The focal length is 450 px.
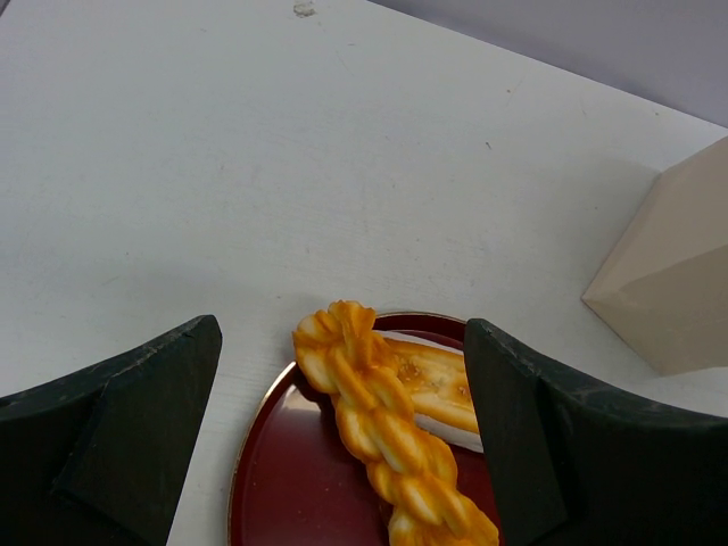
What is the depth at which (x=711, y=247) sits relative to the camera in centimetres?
35.7

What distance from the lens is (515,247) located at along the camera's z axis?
1.574ft

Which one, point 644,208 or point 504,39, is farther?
point 504,39

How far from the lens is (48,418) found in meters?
0.065

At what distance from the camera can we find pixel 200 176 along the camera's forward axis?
1.355 feet

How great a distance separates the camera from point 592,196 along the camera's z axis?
0.537 meters

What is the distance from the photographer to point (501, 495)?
0.373 feet

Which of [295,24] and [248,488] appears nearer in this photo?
[248,488]

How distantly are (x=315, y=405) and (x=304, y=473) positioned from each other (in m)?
0.052

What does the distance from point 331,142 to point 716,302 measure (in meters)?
0.378

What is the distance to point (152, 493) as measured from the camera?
0.327 feet

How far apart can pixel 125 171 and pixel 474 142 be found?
1.213 ft

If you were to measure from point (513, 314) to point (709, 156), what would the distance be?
29.1 centimetres

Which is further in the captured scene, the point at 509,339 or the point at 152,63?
the point at 152,63

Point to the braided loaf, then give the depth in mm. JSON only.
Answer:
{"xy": [381, 427], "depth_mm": 319}

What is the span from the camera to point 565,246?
0.499 m

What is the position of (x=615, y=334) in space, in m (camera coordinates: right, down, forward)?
(0.279, 0.062, 0.474)

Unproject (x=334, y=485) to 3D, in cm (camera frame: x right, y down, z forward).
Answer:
(-1.6, 16.3, 34.8)
